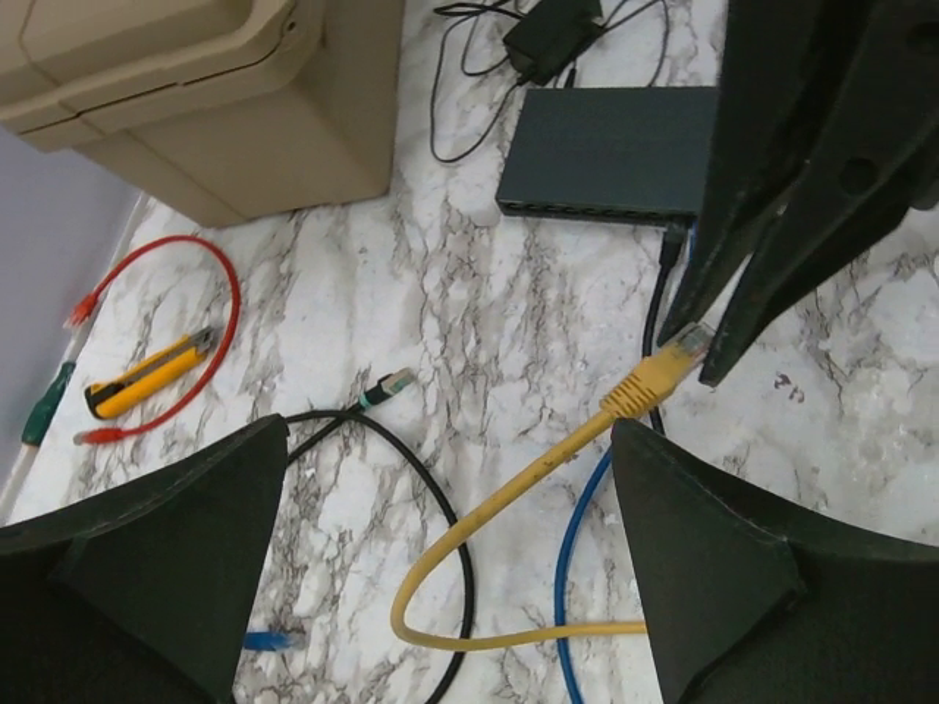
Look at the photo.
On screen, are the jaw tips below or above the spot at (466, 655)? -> above
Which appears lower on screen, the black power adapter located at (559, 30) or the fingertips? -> the fingertips
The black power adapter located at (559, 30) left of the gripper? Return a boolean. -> false
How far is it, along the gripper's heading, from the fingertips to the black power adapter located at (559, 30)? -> 40.3 cm
